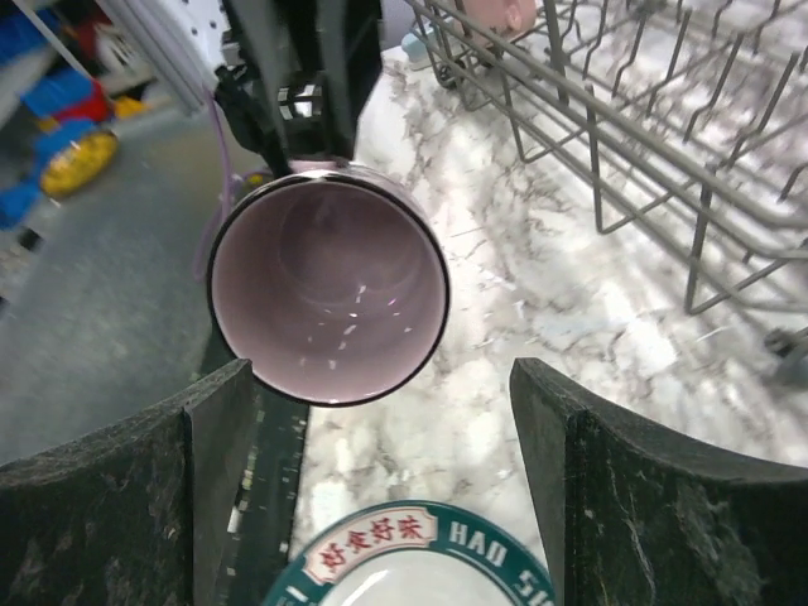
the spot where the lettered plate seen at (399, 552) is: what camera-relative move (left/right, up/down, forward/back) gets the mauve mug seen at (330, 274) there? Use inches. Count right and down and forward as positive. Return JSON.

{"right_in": 1.2, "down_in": 6.5, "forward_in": 3.2}

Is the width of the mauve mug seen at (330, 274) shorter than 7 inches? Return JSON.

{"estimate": true}

